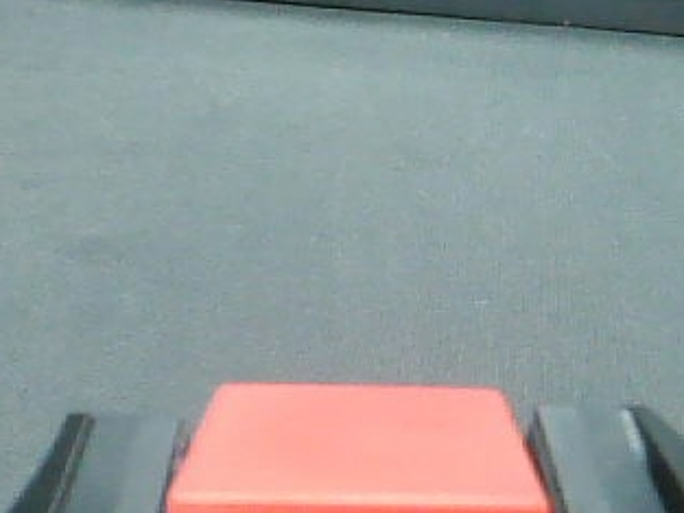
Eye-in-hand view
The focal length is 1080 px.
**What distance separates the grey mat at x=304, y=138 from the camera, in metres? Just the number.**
0.774

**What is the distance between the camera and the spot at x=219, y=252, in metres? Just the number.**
0.644

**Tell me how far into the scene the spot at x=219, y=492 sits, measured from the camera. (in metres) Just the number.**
0.093

